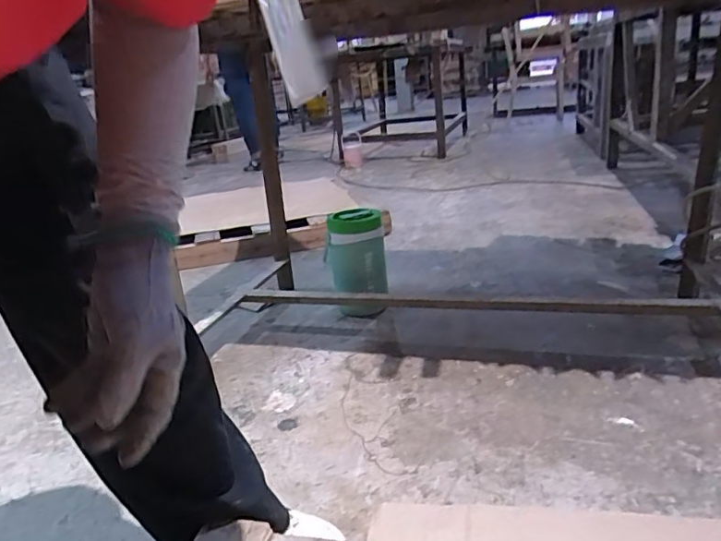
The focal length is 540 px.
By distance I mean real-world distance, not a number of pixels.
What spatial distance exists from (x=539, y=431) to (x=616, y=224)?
1.447 meters

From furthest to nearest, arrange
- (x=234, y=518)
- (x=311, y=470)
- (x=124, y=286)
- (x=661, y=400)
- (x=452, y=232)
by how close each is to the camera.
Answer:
(x=452, y=232) → (x=661, y=400) → (x=311, y=470) → (x=234, y=518) → (x=124, y=286)

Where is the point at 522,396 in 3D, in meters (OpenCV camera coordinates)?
(0.326, 0.255, 1.092)

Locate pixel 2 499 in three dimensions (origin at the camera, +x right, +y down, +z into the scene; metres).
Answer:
(-0.643, 0.412, 0.969)

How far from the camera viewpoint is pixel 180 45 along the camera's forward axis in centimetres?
41.2

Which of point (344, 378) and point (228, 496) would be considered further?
point (344, 378)

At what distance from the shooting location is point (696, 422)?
984mm

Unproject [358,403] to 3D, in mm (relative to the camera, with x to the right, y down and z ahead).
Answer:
(-4, 284, 1151)

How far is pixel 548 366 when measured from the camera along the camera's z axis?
122.8cm

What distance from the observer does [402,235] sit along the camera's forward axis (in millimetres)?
2269

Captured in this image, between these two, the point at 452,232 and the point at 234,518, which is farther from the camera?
the point at 452,232

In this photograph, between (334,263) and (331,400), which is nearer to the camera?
(331,400)

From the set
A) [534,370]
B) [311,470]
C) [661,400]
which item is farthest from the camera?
[534,370]

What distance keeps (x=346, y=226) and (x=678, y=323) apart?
0.894m

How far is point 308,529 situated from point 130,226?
0.585m

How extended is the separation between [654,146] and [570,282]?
34.11 inches

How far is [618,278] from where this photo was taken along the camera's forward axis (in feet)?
5.521

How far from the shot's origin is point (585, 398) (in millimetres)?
1076

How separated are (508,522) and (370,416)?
475 mm

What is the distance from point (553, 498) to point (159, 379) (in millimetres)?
685

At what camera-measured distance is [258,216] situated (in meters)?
2.176

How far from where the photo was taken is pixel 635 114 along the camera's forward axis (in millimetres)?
2473

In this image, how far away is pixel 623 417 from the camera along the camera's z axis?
1.009 meters
